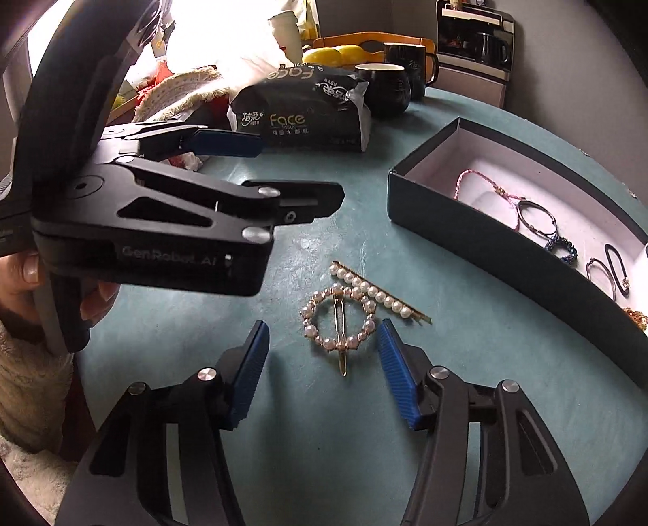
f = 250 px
what depth is point [256, 195] at
I need it in centimetres. Answer: 7.6 cm
what depth is point [487, 384] at
I need it in centimetres. Answer: 9.6 cm
what depth is point [418, 412] at
I need it in centimetres. Answer: 6.2 cm
what depth is point [401, 129] at
I need it in centimetres. Answer: 27.6 cm
